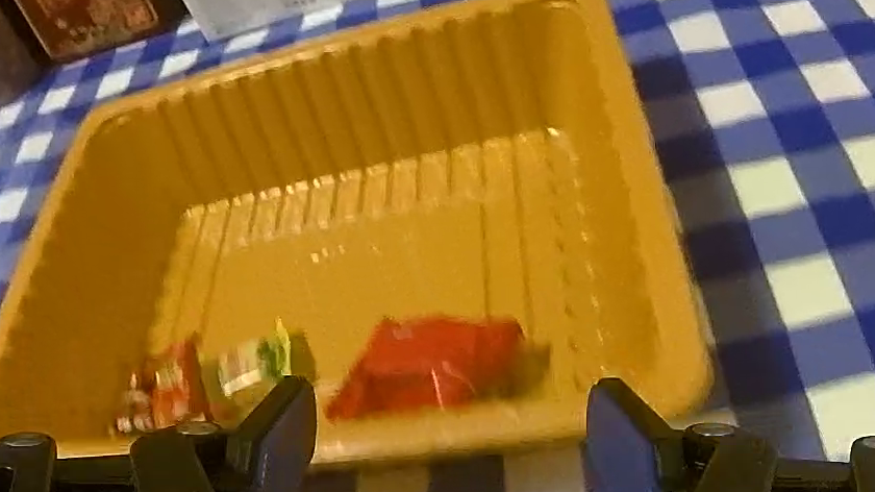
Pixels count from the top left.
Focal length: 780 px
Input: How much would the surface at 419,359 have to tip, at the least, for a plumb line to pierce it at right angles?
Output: around 11 degrees
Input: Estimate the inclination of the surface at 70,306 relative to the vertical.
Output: around 17 degrees
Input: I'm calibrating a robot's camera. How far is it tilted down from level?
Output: around 48 degrees
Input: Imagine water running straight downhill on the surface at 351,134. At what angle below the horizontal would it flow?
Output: around 75 degrees
